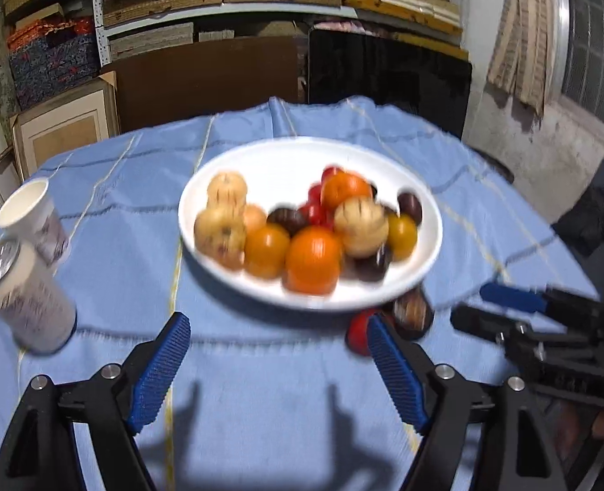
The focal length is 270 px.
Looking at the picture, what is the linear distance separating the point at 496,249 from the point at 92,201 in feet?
1.658

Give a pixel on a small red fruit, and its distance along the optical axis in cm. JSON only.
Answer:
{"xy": [358, 331], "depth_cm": 17.5}

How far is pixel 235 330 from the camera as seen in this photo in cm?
19.0

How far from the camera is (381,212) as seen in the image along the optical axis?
19.5cm

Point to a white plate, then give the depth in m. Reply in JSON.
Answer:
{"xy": [291, 153], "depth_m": 0.344}

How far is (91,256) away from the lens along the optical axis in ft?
0.733

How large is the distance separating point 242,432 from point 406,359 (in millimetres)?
120

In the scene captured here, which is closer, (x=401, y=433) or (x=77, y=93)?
(x=401, y=433)

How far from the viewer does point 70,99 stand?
75.8 centimetres

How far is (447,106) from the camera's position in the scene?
4.112 ft

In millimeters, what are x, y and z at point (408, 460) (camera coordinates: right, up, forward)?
(74, -139, 128)

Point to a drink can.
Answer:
(26, 295)

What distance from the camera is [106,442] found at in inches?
1.54

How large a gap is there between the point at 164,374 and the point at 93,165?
471mm

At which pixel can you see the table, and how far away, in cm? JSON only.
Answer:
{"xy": [125, 229], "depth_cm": 25.5}

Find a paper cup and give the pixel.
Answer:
(34, 215)

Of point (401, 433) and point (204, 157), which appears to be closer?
point (401, 433)

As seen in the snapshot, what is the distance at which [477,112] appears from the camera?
50.48 inches

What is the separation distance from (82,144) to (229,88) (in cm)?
72.8

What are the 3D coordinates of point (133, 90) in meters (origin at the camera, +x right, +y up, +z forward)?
(-0.720, 0.686, 0.889)

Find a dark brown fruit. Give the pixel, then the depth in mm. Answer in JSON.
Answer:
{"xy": [413, 311], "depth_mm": 189}

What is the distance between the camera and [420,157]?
0.415 meters

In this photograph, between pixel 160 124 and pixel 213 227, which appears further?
pixel 160 124
